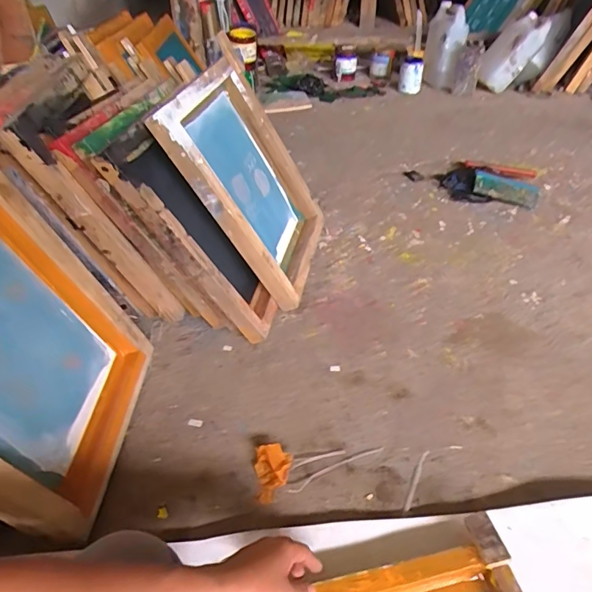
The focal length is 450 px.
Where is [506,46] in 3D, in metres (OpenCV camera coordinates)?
(0.818, -0.970, 1.755)

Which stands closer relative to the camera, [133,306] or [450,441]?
[450,441]

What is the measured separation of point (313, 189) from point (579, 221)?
2.418ft

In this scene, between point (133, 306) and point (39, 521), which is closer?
point (39, 521)

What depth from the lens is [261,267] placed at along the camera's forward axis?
3.039ft

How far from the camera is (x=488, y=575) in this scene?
581mm

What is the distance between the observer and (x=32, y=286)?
2.389 feet

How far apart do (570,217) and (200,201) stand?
100.3 centimetres

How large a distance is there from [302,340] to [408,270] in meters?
0.34

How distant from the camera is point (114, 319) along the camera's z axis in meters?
0.84

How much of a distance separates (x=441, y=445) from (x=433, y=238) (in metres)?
0.59

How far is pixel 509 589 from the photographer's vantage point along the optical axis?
0.56 metres

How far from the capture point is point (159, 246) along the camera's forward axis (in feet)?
2.72

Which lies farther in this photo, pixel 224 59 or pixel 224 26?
pixel 224 26

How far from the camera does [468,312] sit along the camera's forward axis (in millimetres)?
985

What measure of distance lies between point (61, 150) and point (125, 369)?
39.6 centimetres

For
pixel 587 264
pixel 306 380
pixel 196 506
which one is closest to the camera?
pixel 196 506

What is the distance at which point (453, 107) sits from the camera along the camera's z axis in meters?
1.75

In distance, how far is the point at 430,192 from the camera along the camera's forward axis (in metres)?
1.35

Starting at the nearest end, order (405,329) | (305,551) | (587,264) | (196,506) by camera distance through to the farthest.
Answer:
(305,551) → (196,506) → (405,329) → (587,264)

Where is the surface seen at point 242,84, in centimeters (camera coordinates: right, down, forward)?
(-12.2, -48.0, 102.3)

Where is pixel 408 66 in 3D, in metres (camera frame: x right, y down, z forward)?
(0.465, -0.948, 1.863)

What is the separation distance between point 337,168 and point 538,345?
837 mm
